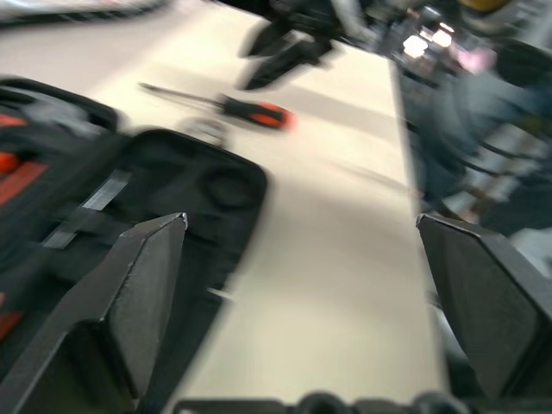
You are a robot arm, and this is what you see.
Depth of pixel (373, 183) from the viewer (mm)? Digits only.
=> 378
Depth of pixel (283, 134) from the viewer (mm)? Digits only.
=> 398
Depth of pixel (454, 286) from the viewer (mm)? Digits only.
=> 84
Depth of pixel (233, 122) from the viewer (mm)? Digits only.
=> 385
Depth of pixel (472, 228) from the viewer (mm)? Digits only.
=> 83
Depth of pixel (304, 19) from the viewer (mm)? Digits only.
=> 290
